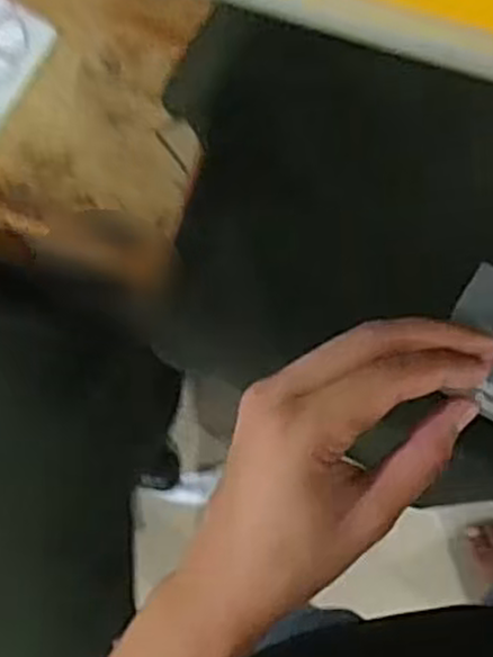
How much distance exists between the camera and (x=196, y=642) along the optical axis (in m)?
0.308

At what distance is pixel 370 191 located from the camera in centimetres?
40.7

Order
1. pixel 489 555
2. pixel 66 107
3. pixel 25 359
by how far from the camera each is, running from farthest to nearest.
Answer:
pixel 489 555 > pixel 25 359 > pixel 66 107

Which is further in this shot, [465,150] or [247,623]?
[465,150]

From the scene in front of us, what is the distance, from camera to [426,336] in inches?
11.99

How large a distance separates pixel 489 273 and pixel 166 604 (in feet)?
0.580

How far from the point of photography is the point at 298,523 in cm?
28.7

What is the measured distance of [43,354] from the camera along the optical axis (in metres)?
1.046

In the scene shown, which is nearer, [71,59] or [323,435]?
[323,435]

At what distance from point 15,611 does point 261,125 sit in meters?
0.853

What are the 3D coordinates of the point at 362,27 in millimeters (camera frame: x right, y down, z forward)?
(24, -61, 186)

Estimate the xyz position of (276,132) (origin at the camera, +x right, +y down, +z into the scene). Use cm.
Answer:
(1.4, -8.6, 39.9)

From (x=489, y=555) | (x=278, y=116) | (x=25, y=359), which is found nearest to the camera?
(x=278, y=116)

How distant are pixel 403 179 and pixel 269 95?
0.072m

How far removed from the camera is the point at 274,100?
0.394m

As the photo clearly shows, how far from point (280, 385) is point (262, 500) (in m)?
0.041

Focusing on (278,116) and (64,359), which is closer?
(278,116)

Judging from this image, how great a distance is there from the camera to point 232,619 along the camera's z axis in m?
0.302

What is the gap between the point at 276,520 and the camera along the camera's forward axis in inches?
11.40

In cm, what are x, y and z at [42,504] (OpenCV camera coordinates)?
(-26.5, 22.7, 107.6)

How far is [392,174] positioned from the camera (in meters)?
0.406

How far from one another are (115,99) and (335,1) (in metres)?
0.421

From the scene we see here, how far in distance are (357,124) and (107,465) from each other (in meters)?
0.775
